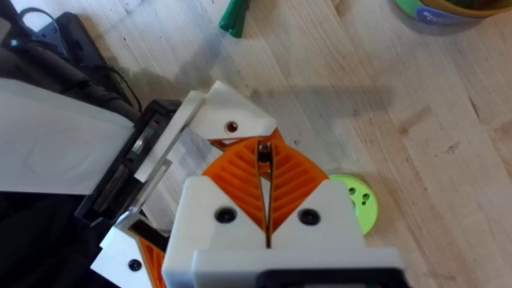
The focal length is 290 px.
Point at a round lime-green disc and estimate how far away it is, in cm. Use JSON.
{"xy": [360, 191], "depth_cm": 36.7}
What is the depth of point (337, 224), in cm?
11.3
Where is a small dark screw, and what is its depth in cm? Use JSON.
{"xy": [308, 214], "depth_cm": 12.1}
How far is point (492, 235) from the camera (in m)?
0.37
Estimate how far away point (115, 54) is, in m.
0.40
